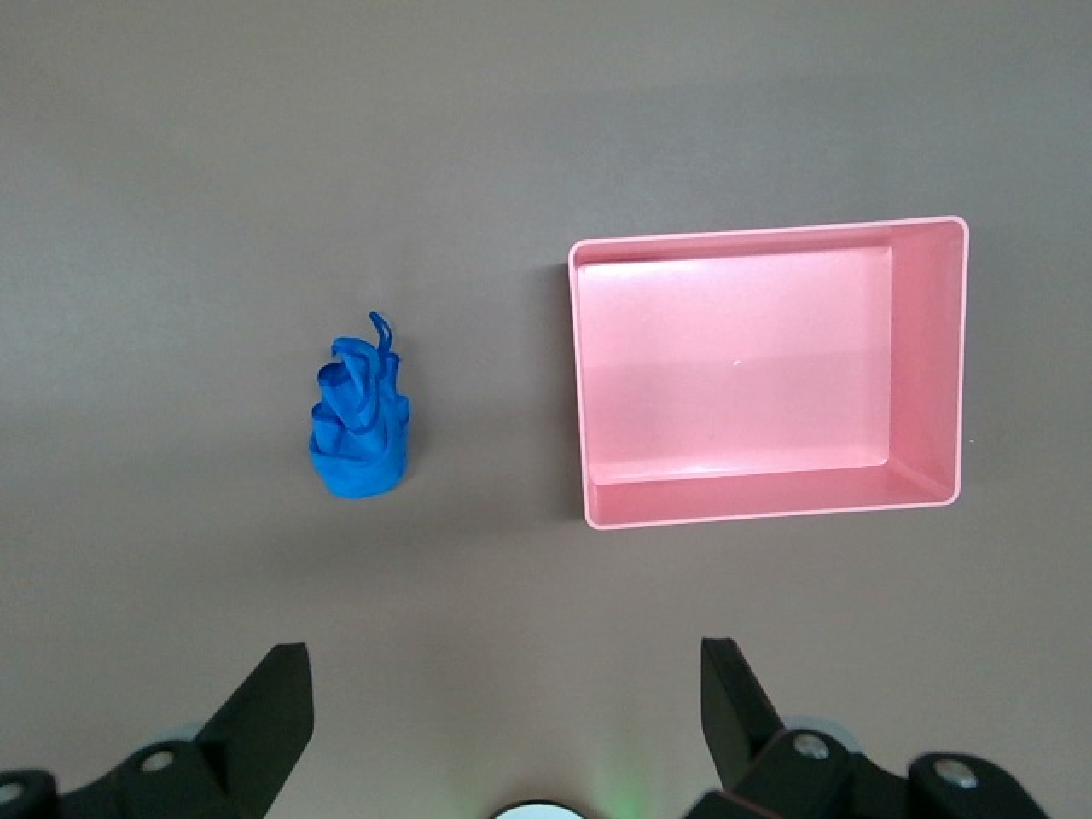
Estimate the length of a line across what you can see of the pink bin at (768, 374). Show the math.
Real size: about 32.9 cm
Opposite edges: (578, 385), (961, 360)
Apparent size = sqrt((961 - 578)^2 + (385 - 360)^2) = 384 px
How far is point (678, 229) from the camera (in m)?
0.61
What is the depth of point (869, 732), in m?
0.71
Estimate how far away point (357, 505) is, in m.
0.66
